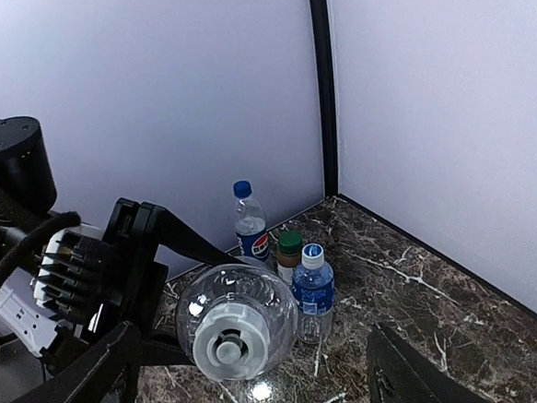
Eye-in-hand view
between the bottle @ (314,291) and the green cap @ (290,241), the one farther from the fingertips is the green cap.
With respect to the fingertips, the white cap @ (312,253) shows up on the right side of the frame.
